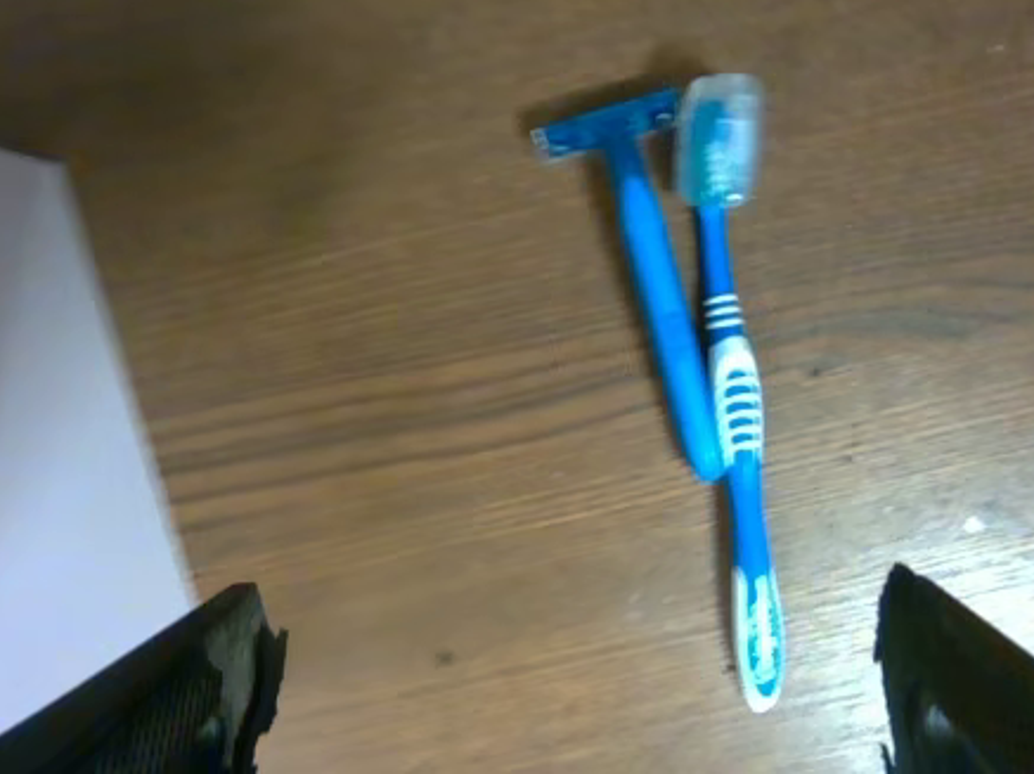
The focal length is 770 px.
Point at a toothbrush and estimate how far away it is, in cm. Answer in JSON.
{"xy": [720, 107], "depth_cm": 21.6}
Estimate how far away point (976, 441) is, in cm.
23.5
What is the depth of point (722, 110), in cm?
21.6
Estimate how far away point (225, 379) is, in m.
0.237
